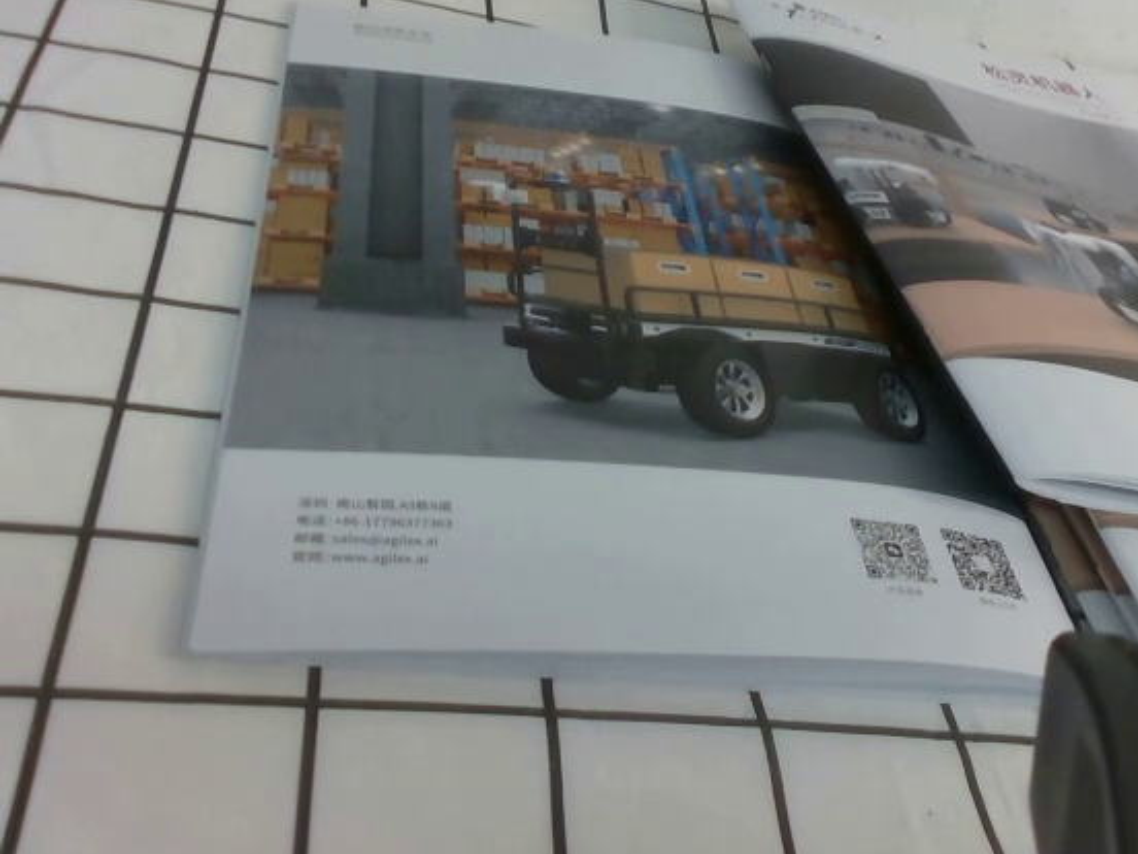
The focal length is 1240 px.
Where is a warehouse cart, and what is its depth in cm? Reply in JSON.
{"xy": [621, 324], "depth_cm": 35.0}
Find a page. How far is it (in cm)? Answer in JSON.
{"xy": [580, 407], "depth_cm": 32.1}
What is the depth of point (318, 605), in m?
0.263
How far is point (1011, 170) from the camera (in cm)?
47.4
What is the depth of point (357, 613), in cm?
26.4
